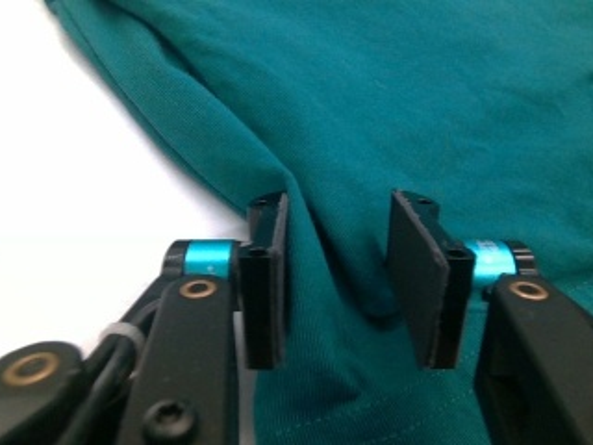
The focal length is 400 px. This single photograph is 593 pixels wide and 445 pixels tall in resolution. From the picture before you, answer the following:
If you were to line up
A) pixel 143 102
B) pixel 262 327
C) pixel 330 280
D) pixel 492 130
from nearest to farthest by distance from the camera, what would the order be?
pixel 262 327 < pixel 330 280 < pixel 143 102 < pixel 492 130

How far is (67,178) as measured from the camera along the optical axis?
0.12 metres

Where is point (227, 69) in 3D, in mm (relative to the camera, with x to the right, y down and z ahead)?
(-22, -48, 127)

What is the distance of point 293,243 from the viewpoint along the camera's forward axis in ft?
0.30

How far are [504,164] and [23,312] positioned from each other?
14.5 cm

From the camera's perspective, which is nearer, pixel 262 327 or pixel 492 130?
pixel 262 327

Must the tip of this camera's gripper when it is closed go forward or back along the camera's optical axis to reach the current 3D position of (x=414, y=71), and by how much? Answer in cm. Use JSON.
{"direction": "forward", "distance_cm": 4.0}

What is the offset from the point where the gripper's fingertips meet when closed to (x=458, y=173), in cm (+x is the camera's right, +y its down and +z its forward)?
(3.8, -2.3, 1.0)

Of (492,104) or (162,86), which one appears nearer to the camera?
(162,86)

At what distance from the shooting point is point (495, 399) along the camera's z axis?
6.8cm

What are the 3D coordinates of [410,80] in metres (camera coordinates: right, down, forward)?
(0.043, -0.053, 0.149)

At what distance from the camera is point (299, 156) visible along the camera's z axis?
11.0 cm

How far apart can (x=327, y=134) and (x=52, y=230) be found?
0.08m

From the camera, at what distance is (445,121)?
0.450ft

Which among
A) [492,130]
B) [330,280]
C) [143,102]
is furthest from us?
[492,130]

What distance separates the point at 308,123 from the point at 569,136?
0.331ft

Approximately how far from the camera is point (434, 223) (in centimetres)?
8.2

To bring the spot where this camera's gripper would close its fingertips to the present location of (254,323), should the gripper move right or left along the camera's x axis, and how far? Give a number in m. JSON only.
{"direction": "left", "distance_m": 0.019}

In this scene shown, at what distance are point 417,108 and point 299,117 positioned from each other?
0.155 feet

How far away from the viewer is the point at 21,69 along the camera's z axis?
5.50 inches

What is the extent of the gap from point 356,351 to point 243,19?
0.12m

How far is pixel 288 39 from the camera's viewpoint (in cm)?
14.7

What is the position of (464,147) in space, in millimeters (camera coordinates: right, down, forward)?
(55, -25, 131)

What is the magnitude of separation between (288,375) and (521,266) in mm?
52

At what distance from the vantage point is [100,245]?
0.11 meters

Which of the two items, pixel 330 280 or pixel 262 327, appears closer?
pixel 262 327

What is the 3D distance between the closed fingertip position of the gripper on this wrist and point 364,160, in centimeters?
2.7
